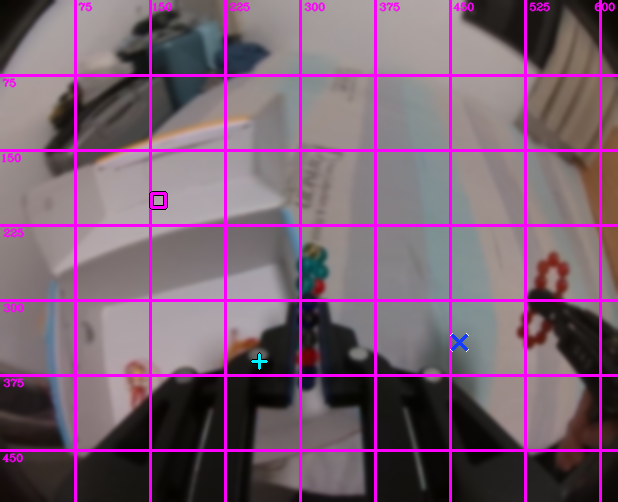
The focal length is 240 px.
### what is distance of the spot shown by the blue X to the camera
I'd estimate 299 millimeters.

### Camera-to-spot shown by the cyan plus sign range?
Estimated at 74 millimeters.

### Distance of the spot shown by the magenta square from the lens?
Close to 386 millimeters.

